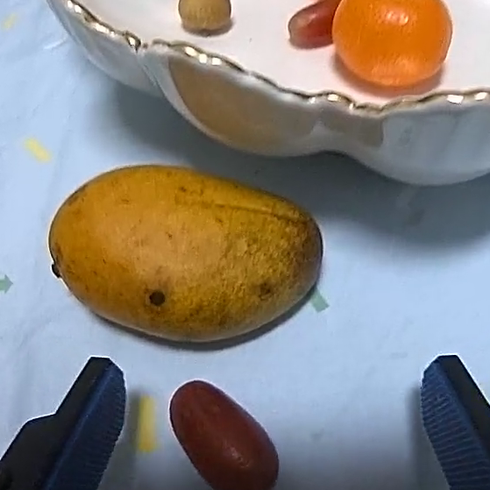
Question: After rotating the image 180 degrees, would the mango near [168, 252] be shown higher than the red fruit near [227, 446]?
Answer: no

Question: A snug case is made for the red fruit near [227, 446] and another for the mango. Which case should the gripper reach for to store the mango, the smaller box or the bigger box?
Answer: the bigger box

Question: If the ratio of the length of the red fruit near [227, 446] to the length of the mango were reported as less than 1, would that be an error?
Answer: no

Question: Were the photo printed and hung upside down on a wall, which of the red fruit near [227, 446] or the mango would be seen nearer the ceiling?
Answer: the red fruit

